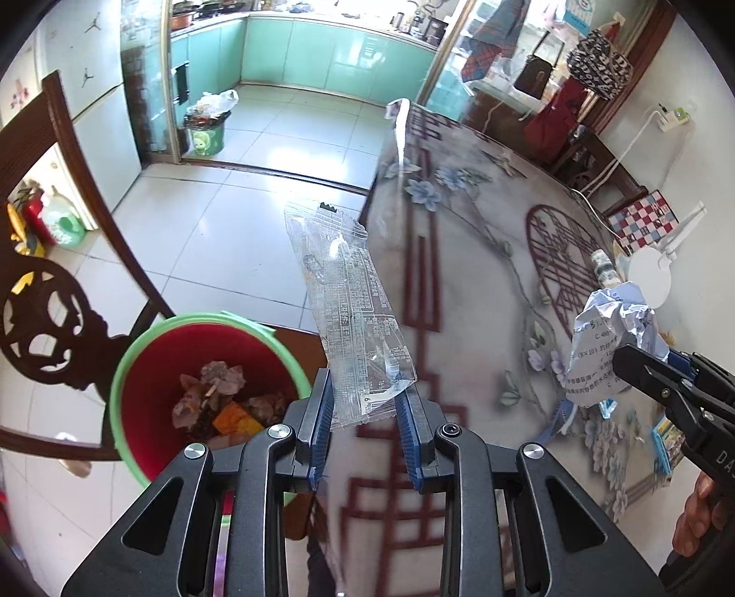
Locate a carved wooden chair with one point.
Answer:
(51, 294)

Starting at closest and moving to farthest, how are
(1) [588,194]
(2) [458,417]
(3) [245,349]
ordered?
(2) [458,417], (3) [245,349], (1) [588,194]

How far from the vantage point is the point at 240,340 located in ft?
1.06

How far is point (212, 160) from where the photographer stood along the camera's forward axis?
51.43 inches

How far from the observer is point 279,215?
1.23 meters

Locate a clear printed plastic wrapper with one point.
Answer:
(349,308)

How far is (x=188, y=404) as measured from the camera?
32.3 centimetres

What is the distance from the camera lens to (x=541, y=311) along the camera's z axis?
1.098 feet

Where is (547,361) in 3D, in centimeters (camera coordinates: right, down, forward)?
(23.6, 7.5, 29.7)

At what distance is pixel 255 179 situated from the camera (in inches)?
51.34

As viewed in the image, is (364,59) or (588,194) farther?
(364,59)

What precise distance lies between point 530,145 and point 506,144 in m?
0.12

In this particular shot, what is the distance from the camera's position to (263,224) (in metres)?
1.18

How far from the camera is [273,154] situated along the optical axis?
4.689 ft

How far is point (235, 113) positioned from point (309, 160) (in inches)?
34.40

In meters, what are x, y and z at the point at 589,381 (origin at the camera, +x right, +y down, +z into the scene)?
(0.124, 0.043, 0.112)

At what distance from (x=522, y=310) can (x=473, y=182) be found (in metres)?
0.25

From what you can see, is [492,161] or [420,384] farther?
[492,161]

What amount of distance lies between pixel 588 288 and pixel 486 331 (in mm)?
327

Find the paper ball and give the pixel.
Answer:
(607,340)
